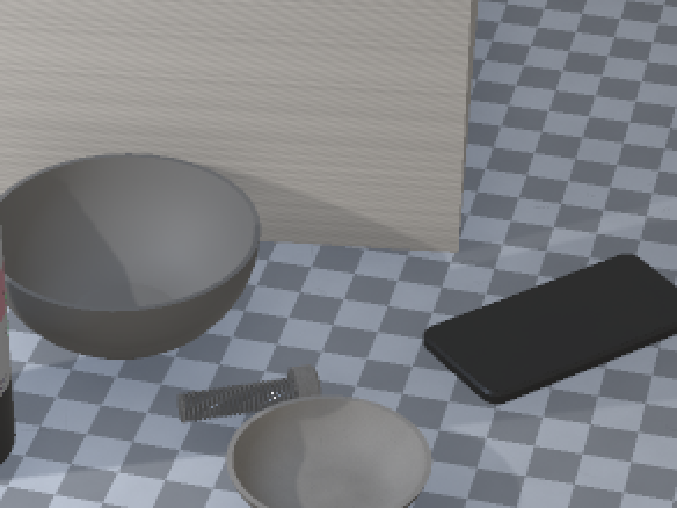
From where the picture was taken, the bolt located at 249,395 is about 4.3 feet away.
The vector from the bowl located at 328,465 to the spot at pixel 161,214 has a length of 0.7 feet.
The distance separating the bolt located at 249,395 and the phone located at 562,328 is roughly 0.6 feet.
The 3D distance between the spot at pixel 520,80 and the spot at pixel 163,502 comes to 1.5 feet.
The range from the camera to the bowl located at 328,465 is 4.2 feet.
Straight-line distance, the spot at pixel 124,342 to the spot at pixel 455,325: 0.6 feet.
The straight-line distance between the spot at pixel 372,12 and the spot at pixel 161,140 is 0.5 feet.
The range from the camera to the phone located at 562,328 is 4.5 feet.
